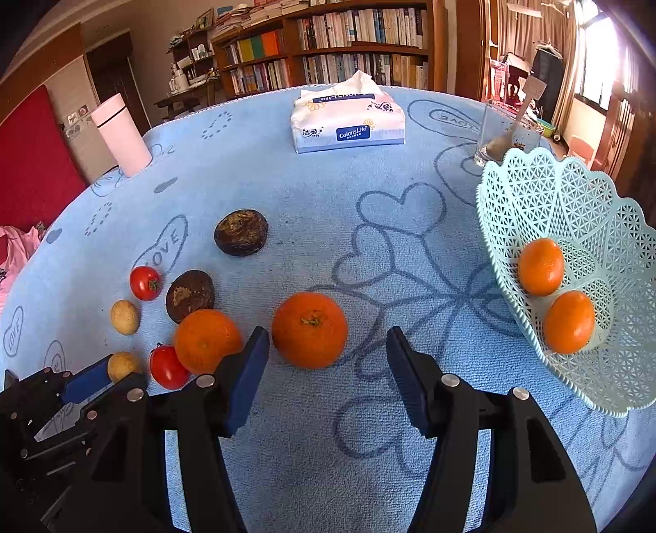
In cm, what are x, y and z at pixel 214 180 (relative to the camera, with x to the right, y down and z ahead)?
(-12.4, -9.9, 25.3)

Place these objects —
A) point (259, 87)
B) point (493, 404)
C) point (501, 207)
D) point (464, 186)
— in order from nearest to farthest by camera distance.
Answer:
point (493, 404)
point (501, 207)
point (464, 186)
point (259, 87)

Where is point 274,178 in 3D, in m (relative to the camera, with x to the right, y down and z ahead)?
(-0.049, -0.089, 0.235)

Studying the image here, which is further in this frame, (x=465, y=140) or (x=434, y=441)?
(x=465, y=140)

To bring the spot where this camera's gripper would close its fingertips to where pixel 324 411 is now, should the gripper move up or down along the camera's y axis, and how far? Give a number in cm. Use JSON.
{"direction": "down", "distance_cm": 3.6}

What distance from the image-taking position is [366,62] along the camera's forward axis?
92.0cm

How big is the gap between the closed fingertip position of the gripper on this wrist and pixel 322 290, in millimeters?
36

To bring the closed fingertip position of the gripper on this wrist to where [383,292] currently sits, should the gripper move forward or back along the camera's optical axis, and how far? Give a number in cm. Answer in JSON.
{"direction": "forward", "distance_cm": 2.1}

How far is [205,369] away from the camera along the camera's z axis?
112 mm

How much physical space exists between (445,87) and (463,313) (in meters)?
1.248

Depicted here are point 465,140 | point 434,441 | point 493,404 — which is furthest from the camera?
point 465,140

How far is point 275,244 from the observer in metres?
0.185

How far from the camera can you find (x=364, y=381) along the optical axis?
12.1 cm

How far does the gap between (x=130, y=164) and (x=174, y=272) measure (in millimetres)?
328

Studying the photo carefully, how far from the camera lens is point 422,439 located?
0.097 m

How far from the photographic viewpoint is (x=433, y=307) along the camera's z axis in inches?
5.48

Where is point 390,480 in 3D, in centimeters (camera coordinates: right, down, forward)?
(3.2, 10.2, 8.7)

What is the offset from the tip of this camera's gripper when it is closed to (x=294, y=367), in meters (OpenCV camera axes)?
(-0.017, 0.018, 0.002)

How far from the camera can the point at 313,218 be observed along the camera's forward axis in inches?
7.68

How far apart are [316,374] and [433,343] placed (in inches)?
2.62

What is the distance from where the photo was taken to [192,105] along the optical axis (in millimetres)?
2243

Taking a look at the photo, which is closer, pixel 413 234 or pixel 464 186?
pixel 413 234

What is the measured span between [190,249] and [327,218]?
12.0 centimetres

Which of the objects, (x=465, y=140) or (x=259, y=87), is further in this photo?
(x=259, y=87)

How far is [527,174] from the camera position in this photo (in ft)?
0.497

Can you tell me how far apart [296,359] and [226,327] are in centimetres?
4.1

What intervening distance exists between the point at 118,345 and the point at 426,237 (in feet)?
0.831
